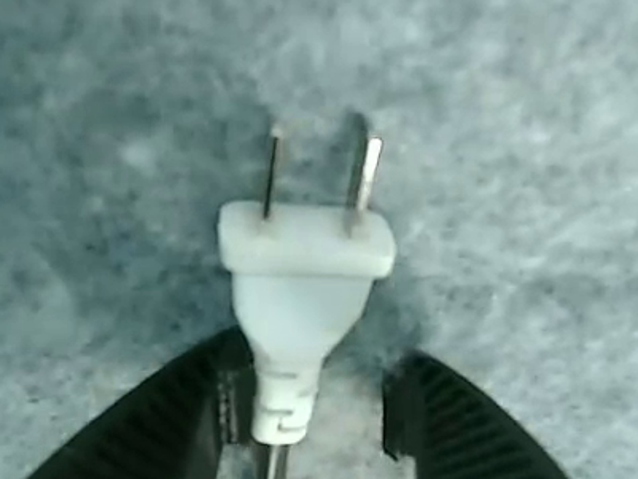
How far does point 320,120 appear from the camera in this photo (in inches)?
4.37

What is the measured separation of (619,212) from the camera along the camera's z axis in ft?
0.387

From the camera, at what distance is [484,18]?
0.105 metres

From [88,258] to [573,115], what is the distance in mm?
82

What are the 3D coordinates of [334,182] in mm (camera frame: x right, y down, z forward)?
(3, -9, 116)

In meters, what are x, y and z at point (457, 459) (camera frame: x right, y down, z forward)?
(0.019, 0.030, 0.098)

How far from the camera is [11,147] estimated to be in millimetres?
113

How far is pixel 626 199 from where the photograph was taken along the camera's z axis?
117 millimetres

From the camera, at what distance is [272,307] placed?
116 mm

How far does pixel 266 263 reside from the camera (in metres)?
0.115

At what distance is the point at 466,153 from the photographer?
114 mm

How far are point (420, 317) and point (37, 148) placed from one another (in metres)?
0.070

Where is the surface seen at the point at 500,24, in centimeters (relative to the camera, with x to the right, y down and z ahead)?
(2.7, -3.2, 10.5)

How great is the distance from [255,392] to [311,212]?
0.031 m

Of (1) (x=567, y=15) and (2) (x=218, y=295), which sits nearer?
(1) (x=567, y=15)

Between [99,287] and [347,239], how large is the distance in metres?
0.044

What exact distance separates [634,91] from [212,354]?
77mm

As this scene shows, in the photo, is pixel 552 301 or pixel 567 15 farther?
pixel 552 301

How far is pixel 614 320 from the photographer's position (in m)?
0.127
